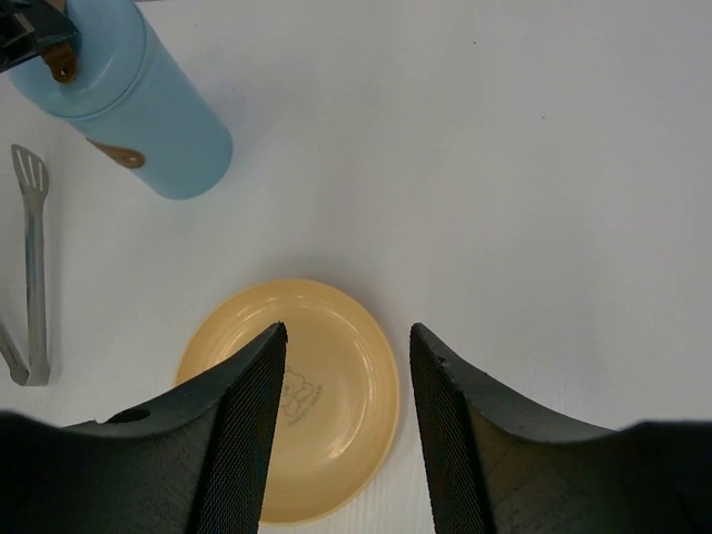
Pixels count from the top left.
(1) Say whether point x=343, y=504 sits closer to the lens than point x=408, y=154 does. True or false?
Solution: True
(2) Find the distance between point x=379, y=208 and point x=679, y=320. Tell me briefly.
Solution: 10.7 inches
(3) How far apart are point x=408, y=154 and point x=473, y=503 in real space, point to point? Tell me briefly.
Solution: Looks like 15.7 inches.
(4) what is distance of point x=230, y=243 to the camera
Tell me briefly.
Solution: 17.4 inches or so.
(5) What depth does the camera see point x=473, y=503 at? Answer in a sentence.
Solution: I'd estimate 2.8 inches.
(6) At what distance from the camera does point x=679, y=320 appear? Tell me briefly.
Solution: 13.8 inches from the camera.
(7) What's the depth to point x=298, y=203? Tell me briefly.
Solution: About 17.4 inches.
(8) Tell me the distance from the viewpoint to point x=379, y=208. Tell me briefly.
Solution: Depth: 16.7 inches.
